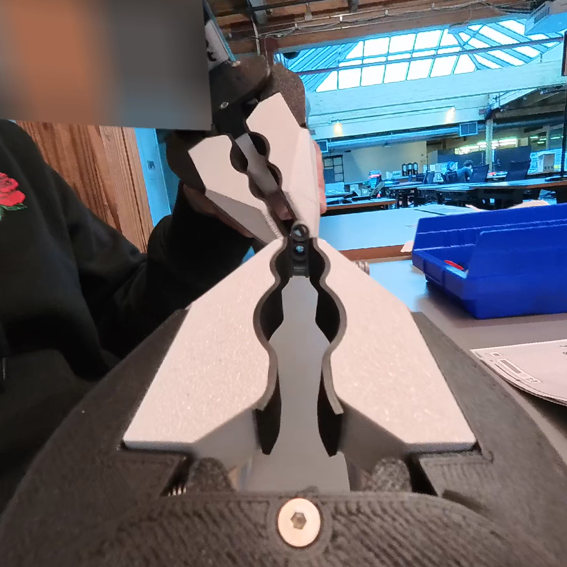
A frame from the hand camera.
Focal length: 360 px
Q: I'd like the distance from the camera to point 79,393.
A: It's 10.9in away.
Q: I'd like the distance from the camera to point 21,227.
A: It's 11.2in away.
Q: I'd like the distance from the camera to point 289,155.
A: It's 6.8in away.
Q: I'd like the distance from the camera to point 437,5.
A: It's 173.5in away.
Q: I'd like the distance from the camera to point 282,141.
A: It's 7.1in away.
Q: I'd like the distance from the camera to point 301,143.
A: It's 6.9in away.
